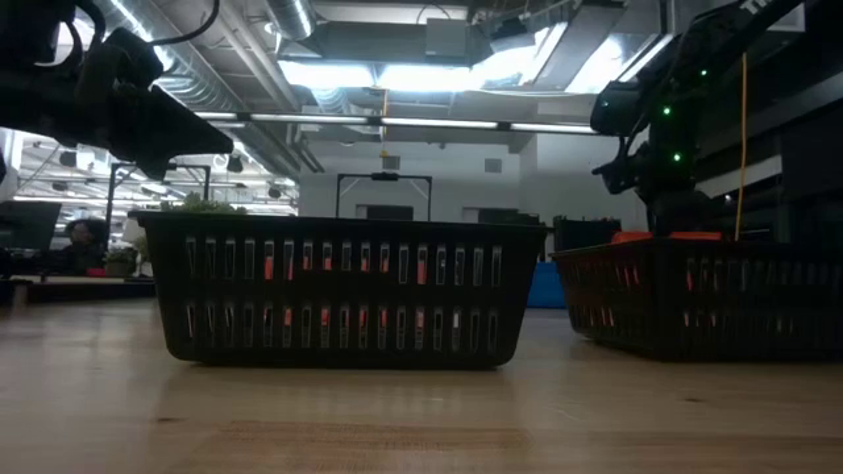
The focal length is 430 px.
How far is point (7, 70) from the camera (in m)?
0.354
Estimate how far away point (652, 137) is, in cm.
56.5
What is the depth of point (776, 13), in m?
0.487
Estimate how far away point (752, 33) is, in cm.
50.4
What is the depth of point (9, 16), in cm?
35.4
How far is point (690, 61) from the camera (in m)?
0.517
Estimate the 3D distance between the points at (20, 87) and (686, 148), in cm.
69.4
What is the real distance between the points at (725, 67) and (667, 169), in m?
0.137
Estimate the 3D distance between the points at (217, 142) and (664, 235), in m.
0.582
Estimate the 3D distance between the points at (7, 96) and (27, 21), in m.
0.068
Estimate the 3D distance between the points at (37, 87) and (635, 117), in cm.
64.8
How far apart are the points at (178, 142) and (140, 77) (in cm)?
9.6
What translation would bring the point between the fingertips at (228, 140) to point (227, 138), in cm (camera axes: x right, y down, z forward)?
0.2, 0.0, -0.6
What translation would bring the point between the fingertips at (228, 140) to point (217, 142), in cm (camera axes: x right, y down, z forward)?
-0.5, 0.5, -1.1
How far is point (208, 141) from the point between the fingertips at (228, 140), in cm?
2.0
